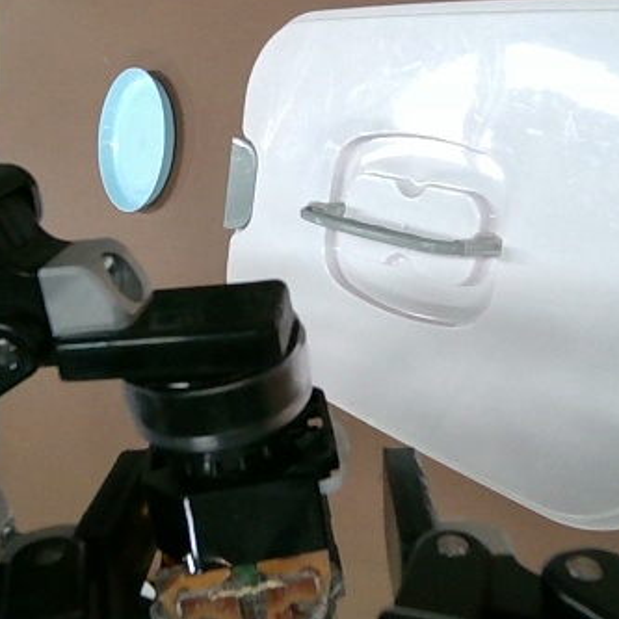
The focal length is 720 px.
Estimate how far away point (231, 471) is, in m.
0.131
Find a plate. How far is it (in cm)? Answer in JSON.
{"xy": [136, 132], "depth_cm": 92.6}
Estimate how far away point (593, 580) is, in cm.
10.2
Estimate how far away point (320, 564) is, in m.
0.135
